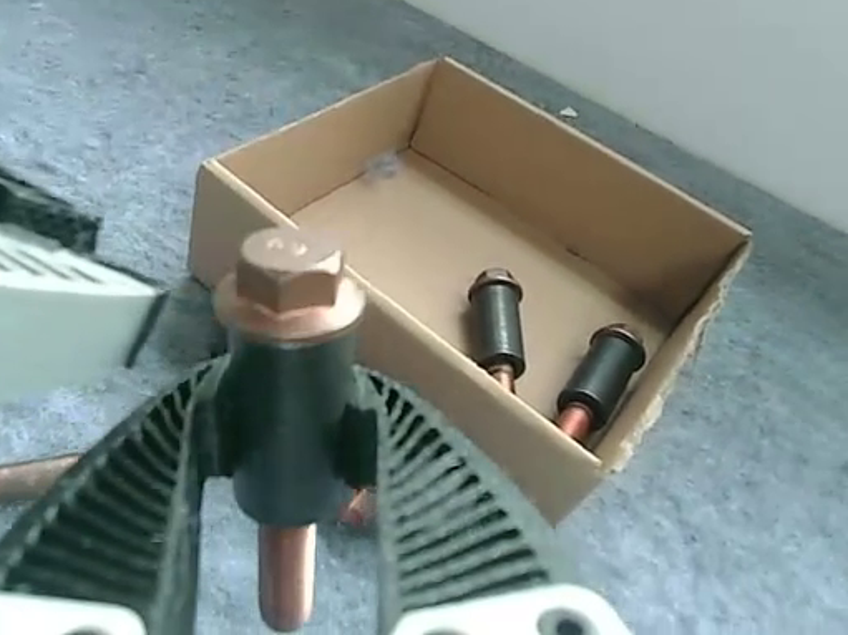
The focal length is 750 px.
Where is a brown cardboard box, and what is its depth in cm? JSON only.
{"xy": [492, 183], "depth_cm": 35.0}
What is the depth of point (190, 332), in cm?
26.1
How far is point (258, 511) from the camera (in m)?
0.113
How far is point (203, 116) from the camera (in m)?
0.363
